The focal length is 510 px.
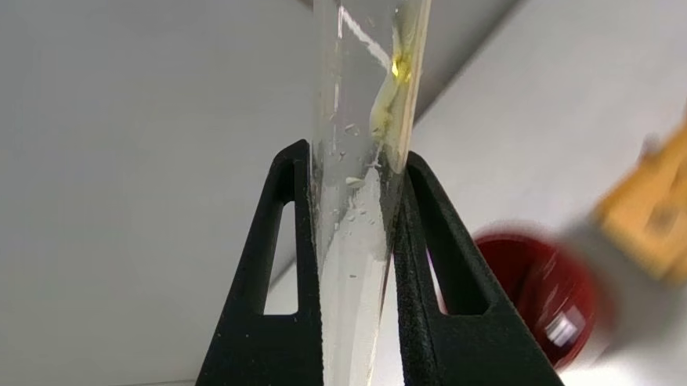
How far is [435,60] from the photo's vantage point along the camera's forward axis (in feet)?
1.38

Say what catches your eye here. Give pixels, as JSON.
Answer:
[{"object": "clear test tube", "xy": [367, 94]}]

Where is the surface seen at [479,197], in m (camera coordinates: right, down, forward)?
(0.104, 0.003, 0.400)

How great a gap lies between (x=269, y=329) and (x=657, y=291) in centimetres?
31.6

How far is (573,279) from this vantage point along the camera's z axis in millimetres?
271

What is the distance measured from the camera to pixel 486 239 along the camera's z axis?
0.978 ft

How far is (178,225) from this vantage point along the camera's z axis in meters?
0.40

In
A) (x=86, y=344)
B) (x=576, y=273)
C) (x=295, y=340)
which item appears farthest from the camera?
(x=86, y=344)

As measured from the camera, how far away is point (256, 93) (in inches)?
13.75

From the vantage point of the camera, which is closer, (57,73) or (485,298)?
(485,298)

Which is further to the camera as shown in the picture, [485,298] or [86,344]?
[86,344]

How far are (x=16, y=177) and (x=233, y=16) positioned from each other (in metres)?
0.17

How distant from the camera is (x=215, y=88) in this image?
1.078ft

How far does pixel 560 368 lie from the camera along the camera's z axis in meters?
0.27

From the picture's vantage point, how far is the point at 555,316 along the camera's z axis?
0.29m

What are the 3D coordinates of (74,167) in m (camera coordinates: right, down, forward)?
(-0.175, -0.016, 0.316)

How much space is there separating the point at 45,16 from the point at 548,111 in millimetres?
333

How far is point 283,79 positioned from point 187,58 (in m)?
0.07
